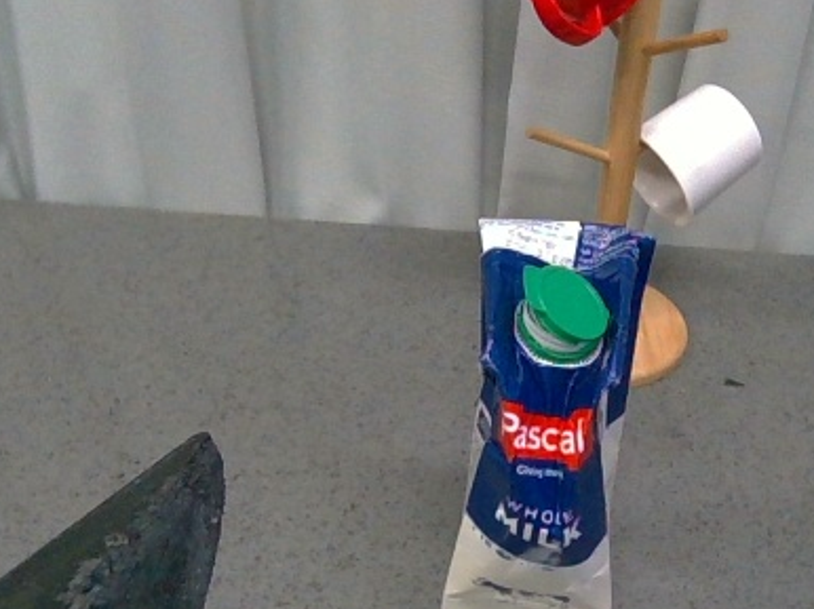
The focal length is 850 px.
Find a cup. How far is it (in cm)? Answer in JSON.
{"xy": [699, 142], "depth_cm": 51.3}
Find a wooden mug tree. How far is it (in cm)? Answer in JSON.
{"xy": [663, 340], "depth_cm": 58.1}
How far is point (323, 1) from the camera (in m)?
0.62
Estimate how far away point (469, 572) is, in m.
0.33
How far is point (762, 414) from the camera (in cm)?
54.0
